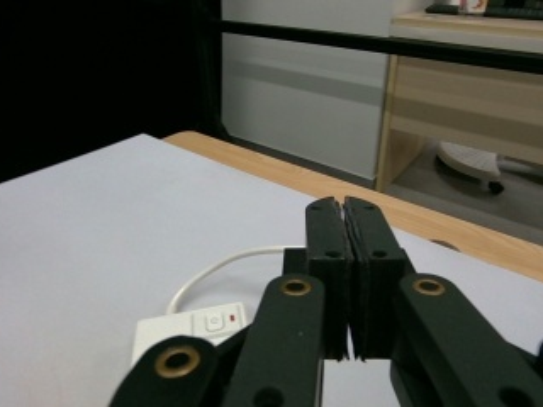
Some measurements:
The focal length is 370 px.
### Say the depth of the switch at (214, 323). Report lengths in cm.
Approximately 29.2cm.

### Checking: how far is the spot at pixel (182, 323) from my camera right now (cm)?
Approximately 29.6cm.

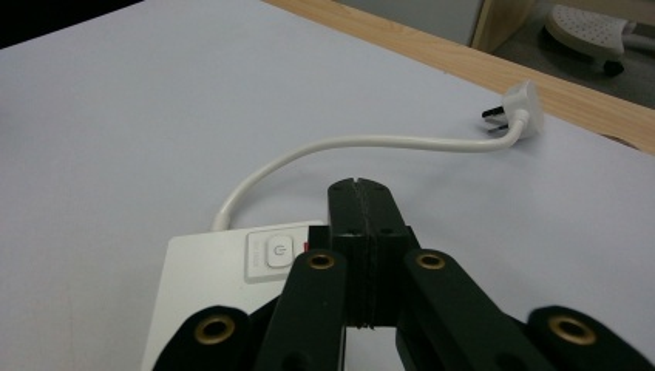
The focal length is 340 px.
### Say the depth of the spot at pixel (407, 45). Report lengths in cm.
Approximately 38.2cm.

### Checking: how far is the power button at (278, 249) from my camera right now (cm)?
Approximately 16.9cm.

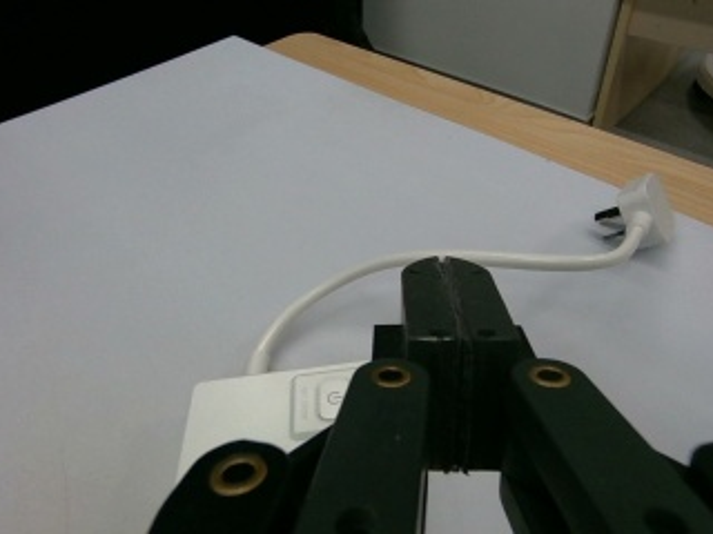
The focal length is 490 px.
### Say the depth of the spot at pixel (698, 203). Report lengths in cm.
Approximately 31.3cm.

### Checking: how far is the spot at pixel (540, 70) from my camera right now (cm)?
Approximately 134.9cm.

